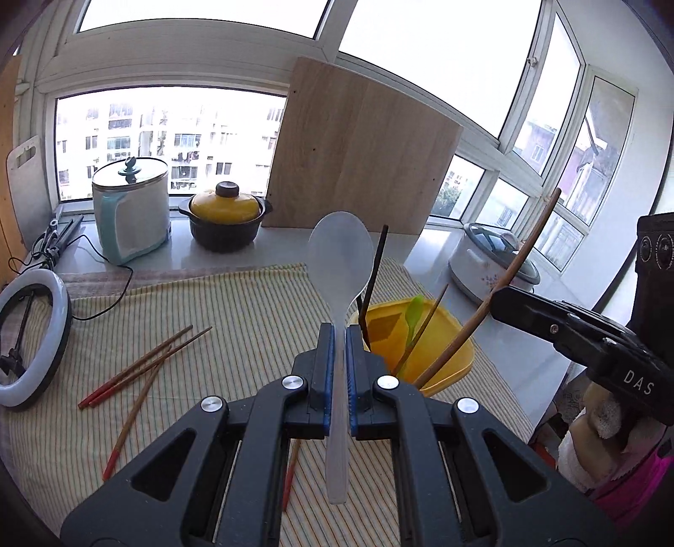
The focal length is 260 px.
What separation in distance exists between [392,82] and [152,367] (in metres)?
0.82

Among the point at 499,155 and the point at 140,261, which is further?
the point at 499,155

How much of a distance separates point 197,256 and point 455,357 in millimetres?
470

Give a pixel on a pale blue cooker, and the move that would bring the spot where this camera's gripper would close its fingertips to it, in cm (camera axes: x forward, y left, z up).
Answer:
(130, 210), offset (19.1, 34.3, 12.8)

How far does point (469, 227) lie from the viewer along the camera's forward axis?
0.66 meters

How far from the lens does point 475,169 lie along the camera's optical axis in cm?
98.5

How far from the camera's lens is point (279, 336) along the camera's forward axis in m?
0.37

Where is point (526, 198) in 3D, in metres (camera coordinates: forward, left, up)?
(1.402, -1.304, 0.467)

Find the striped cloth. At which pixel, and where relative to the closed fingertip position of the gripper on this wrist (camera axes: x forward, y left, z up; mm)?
(202, 303), offset (239, 214, -24)

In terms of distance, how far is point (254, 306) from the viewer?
15.94 inches

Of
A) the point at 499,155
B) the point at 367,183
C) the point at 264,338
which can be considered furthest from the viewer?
the point at 499,155

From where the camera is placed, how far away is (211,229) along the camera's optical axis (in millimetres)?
439

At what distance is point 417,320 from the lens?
1.032ft

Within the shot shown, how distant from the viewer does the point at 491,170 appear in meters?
0.98

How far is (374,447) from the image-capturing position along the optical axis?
271mm

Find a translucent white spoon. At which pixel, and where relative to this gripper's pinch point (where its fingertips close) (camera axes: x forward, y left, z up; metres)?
(341, 256), offset (0.008, -0.002, 0.040)

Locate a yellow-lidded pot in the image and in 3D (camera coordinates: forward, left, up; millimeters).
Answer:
(225,219), at (447, 209, 87)

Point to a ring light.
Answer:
(30,336)

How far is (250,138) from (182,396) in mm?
572

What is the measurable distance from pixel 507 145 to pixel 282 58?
1020 millimetres

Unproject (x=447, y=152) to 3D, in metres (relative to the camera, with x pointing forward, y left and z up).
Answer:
(0.721, -0.352, 0.363)

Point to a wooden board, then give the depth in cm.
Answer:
(362, 155), 61.1 cm

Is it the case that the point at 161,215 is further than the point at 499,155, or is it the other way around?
the point at 499,155
